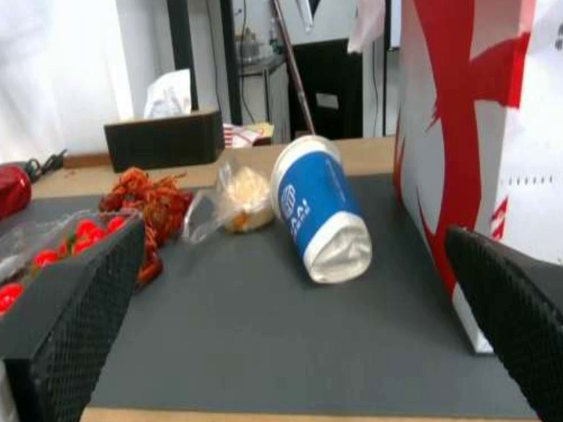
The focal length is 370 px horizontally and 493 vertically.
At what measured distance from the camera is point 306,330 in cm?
30.2

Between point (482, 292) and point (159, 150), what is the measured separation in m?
0.712

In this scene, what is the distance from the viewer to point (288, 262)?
1.293 ft

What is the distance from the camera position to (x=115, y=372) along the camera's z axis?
285 millimetres

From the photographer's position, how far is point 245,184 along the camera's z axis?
45.4cm

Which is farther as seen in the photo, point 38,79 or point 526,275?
point 38,79

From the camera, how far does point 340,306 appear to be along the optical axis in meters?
0.325

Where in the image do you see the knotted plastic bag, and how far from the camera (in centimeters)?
(235, 199), 44.8 centimeters

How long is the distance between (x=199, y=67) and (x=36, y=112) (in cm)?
50.0

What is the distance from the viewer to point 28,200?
61.8 cm

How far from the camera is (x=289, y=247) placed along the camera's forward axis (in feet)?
1.382

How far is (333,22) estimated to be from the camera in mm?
2614

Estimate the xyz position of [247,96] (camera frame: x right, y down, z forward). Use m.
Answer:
(-0.171, -0.424, 1.789)

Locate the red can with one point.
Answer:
(2, 193)

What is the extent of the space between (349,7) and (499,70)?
2.582m

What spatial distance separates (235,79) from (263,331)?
1216 millimetres

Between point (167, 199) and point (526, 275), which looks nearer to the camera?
point (526, 275)

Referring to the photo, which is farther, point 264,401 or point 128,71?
point 128,71

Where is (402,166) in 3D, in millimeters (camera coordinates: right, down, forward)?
(137, -39, 425)
